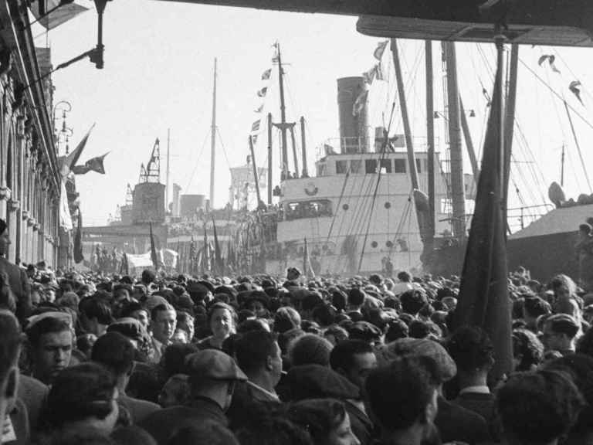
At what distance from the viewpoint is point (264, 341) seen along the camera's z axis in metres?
5.60

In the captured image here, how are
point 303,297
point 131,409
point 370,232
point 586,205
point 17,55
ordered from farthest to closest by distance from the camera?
1. point 370,232
2. point 586,205
3. point 17,55
4. point 303,297
5. point 131,409

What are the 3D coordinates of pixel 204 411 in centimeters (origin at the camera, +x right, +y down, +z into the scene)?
(-39, 80, 464)

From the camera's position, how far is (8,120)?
22.5m

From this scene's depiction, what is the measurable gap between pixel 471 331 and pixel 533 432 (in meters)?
1.98

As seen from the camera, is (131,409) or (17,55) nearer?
(131,409)

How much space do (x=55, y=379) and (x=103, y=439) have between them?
0.92 meters

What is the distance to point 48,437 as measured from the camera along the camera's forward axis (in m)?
3.76

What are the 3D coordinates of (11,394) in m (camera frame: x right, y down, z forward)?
(-0.84, 0.50, 3.19)

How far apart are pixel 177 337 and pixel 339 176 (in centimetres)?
4736

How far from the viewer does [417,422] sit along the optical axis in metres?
3.95

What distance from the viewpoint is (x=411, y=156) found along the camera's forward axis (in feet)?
145

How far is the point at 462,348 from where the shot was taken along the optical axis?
570cm

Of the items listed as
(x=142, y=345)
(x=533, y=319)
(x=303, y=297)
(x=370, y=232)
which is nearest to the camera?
(x=142, y=345)

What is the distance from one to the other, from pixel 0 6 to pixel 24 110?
9702mm

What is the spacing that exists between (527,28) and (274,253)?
1769 inches

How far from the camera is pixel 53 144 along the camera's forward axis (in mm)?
44005

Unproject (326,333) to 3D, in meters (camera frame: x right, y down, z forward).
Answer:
(0.21, 0.77, 7.58)

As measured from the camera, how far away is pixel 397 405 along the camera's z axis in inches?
155

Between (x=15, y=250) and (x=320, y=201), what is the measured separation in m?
32.6

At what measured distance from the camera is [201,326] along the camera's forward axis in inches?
397

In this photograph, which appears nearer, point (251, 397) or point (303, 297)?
point (251, 397)

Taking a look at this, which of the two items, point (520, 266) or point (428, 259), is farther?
point (428, 259)
